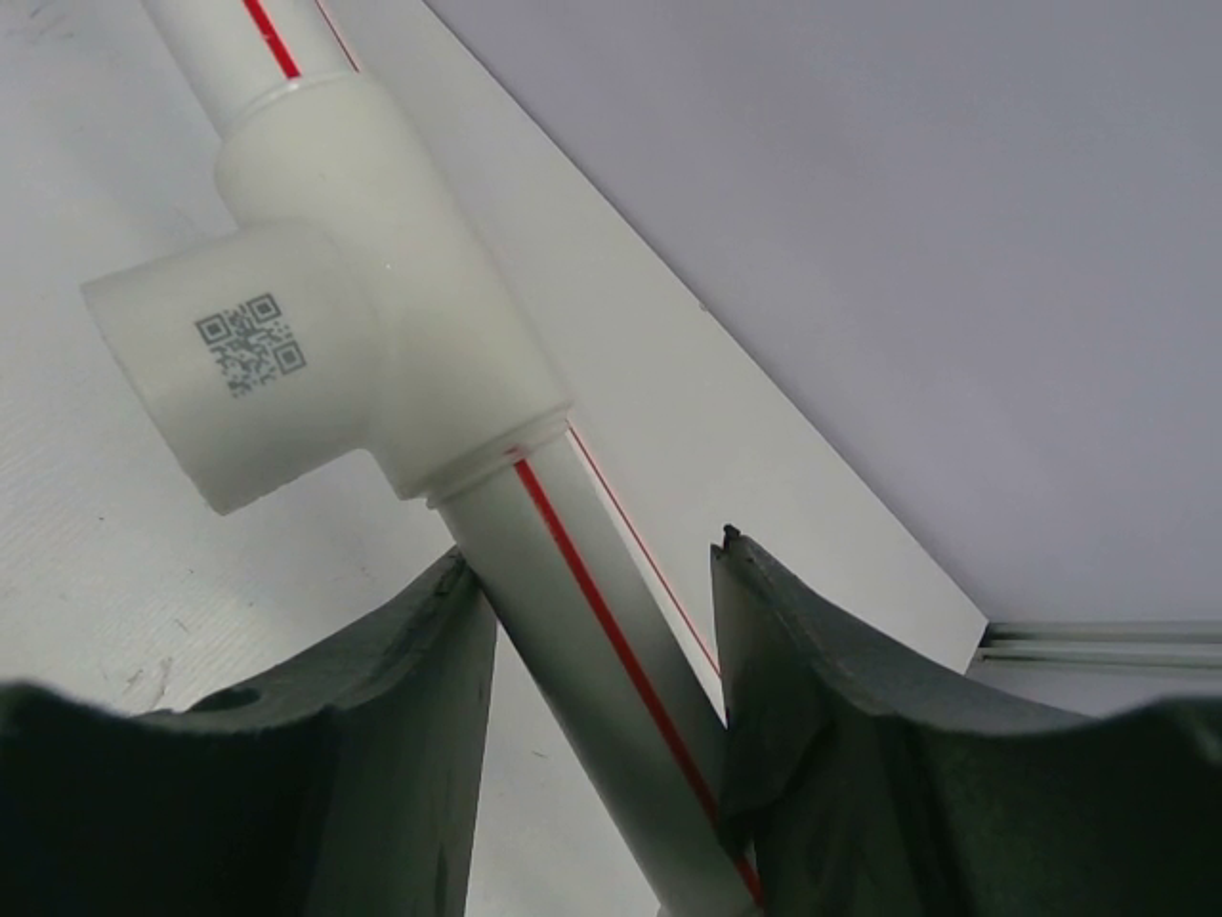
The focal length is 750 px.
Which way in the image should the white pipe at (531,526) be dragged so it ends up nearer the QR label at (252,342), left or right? Left
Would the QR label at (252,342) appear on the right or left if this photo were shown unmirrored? Left
